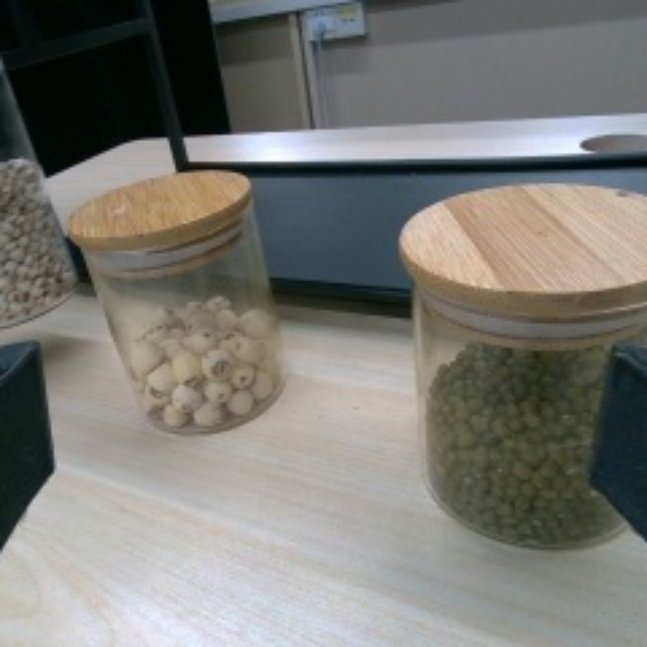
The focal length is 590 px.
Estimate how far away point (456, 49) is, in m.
1.868
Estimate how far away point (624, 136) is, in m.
0.474
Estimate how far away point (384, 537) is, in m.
0.181
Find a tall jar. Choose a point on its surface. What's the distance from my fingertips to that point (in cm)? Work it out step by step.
Where the fingertips would meet: at (310, 358), depth ≈ 11.2 cm
Tall jar: at (165, 238), depth ≈ 19.1 cm
Forward = object depth - fingertip depth = 19.1 - 11.2 = 7.9 cm
Right of the fingertips ≈ -4.1 cm
Down from the fingertips ≈ -3.4 cm
Straight-line distance = √(forward² + right² + down²) = √(7.9² + (-4.1)² + (-3.4)²) = 9.5 cm
